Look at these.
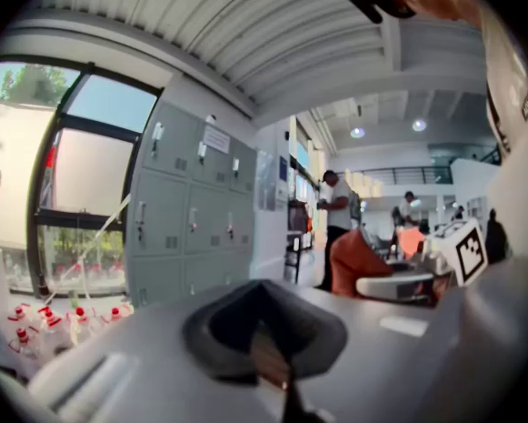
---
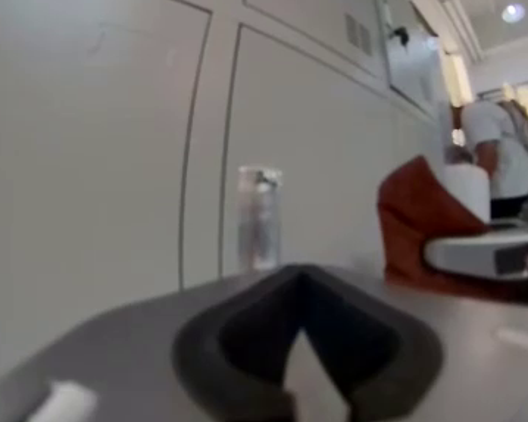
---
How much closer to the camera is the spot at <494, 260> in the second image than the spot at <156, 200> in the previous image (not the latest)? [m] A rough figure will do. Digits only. 0.5
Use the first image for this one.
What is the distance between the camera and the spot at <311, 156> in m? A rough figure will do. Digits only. 5.6
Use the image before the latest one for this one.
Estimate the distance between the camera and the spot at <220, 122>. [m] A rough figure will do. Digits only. 1.5
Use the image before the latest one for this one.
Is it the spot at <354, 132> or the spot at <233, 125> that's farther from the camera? spot at <354, 132>
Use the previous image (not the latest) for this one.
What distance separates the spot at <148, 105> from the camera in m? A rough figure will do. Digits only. 0.7
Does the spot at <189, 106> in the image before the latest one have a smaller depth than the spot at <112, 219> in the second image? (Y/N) N
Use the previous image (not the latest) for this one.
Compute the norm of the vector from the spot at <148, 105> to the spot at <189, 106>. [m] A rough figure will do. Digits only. 0.5
